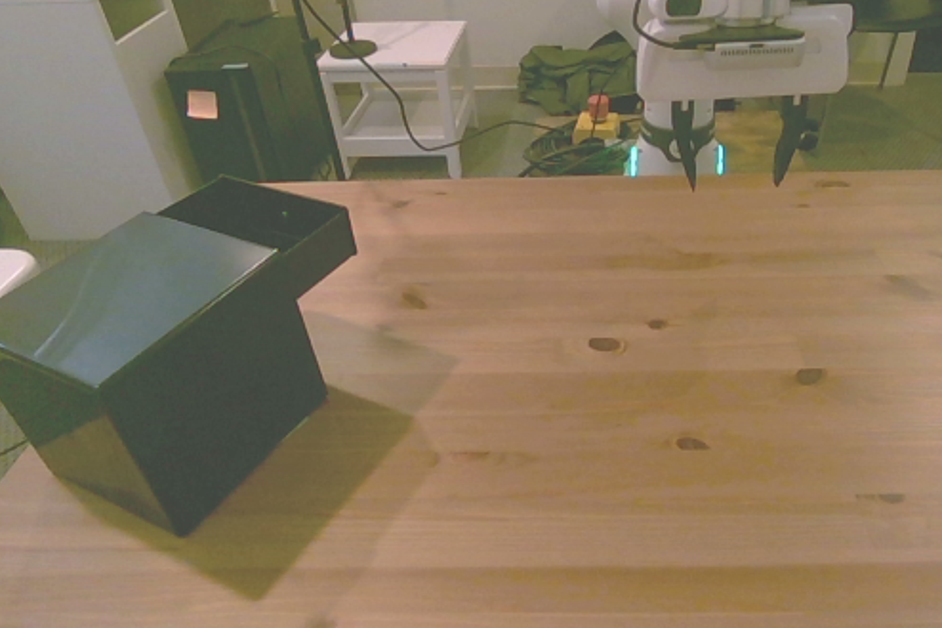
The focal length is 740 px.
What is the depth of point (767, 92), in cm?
70.1
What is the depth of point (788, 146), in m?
0.732
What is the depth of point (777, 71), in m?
0.692
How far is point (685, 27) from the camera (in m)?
0.666
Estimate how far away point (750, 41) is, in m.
0.682
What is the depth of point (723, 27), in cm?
67.4
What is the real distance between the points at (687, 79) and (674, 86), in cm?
1.4
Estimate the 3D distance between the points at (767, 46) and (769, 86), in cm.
3.7
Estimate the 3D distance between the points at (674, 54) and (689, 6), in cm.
5.0
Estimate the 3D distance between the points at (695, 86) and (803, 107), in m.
0.109
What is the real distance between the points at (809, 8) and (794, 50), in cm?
3.9
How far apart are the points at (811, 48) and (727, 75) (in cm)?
7.9
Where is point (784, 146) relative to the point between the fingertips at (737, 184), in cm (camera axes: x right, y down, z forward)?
4.0, -3.6, -3.2
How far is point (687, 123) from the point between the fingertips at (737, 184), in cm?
9.1
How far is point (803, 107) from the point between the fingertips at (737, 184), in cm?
10.1
